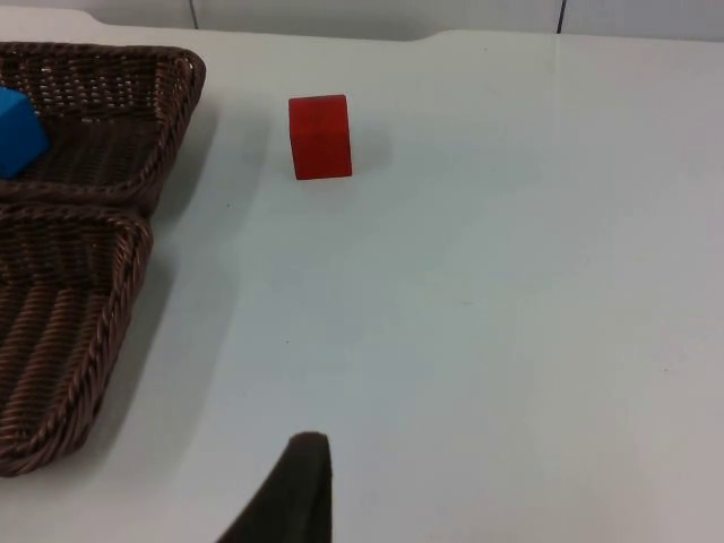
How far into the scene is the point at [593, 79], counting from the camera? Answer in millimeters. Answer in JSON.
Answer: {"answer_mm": 666}
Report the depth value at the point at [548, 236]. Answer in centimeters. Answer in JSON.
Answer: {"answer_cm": 53.3}
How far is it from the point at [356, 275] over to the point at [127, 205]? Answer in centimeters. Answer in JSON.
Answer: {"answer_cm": 17.1}
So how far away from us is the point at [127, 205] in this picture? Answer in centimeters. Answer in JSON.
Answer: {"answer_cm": 48.8}
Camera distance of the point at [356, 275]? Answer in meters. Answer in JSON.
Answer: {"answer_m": 0.514}
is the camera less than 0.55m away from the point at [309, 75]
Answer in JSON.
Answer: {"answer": false}
